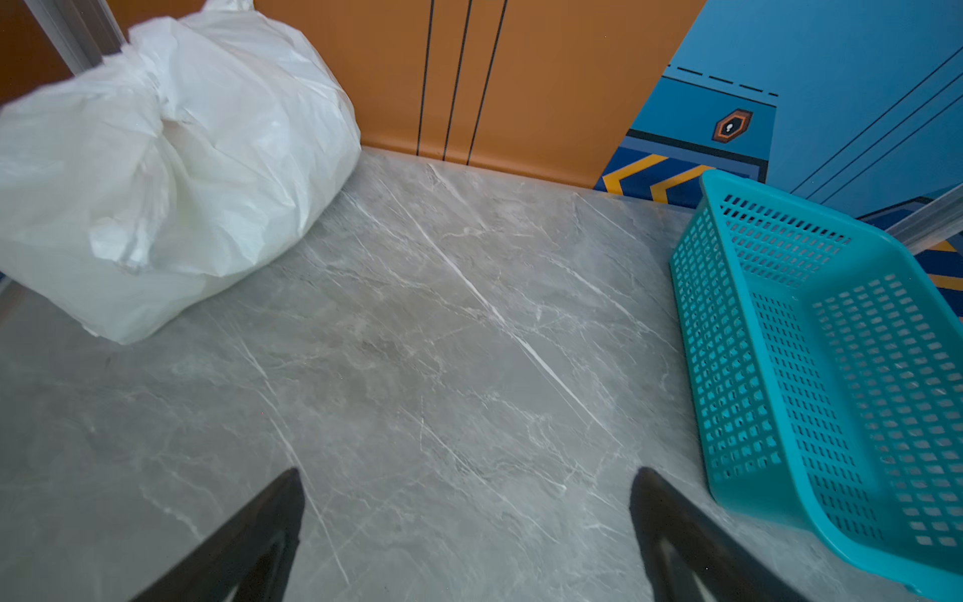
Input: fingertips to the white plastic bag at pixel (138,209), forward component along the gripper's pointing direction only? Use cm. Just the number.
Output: 10.5
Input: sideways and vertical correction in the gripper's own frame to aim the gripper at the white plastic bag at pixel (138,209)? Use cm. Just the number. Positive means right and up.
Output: [-16.5, 4.8]
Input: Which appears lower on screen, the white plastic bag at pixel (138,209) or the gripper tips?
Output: the gripper tips
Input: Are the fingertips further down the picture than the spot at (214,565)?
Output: no
